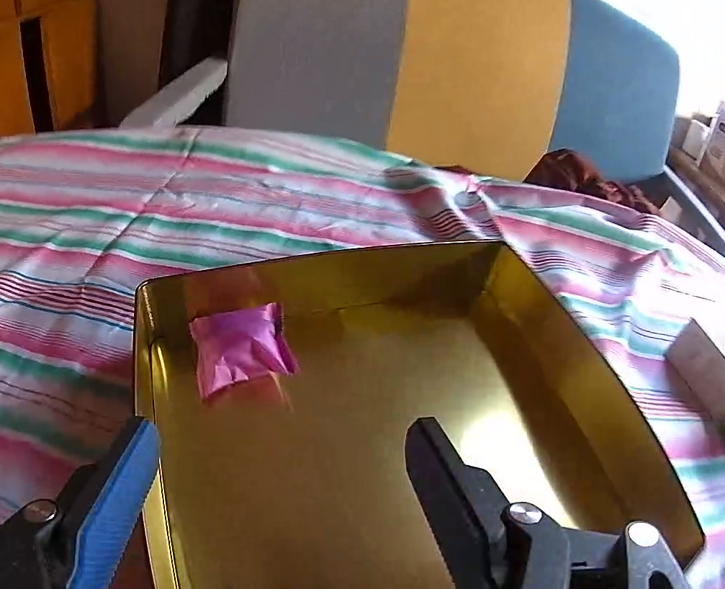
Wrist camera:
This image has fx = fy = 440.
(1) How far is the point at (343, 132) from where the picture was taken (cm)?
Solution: 93.4 centimeters
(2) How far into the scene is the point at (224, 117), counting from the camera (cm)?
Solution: 92.3 centimeters
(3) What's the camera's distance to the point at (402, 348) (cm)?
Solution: 30.7 centimeters
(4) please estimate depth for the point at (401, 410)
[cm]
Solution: 26.9 centimeters
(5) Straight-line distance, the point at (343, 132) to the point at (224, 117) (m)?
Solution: 0.277 meters
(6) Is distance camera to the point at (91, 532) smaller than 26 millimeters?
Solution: no
